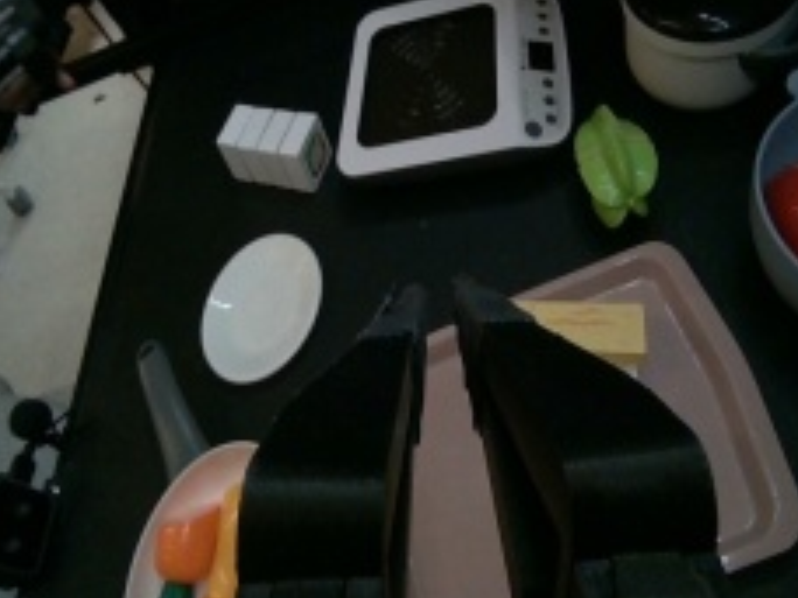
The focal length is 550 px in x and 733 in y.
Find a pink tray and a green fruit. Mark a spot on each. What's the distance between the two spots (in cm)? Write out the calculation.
Pink tray: at (456, 596), depth ≈ 29.6 cm
Green fruit: at (617, 162), depth ≈ 36.0 cm
Offset in the image plane ≈ 21.3 cm
Depth offset = 36.0 − 29.6 = 6.4 cm
Total distance = √(offset in the image plane² + depth offset²) = √(21.3² + 6.4²) = 22.2 cm
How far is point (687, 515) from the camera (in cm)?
7.1
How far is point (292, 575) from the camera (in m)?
0.070
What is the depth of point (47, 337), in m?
1.500
